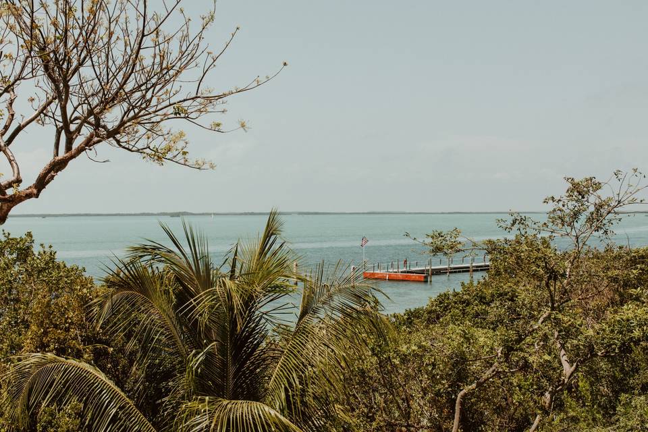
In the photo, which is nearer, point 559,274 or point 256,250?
point 256,250

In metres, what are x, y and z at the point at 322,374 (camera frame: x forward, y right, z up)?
(5.21, -0.01, -1.61)

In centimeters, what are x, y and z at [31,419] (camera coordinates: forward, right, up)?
(585, -333, -231)

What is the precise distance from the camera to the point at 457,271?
63875 mm

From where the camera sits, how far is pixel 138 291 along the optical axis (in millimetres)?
5973

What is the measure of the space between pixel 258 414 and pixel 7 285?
5.76m

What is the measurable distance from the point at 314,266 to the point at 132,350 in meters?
2.74

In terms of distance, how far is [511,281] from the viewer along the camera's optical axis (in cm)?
1378

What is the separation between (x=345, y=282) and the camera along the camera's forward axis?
5934mm

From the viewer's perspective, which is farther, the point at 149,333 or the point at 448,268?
the point at 448,268

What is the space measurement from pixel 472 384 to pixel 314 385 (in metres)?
2.75

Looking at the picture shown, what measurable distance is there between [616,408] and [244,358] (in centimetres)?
672

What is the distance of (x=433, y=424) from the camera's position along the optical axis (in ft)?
25.2

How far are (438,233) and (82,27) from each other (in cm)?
703

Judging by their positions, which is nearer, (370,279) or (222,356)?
(222,356)

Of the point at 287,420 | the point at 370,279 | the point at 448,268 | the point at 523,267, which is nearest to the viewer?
the point at 287,420

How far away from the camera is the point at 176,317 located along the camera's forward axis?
5887mm

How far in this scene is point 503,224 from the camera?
1104 cm

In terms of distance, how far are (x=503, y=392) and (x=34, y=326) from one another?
688cm

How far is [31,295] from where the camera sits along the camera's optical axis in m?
8.18

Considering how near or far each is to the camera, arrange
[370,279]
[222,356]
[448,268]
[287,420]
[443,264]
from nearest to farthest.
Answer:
[287,420]
[222,356]
[370,279]
[448,268]
[443,264]

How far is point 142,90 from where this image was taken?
21.4 feet

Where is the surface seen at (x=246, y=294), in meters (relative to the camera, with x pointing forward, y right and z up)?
(5.54, -0.83, -0.85)
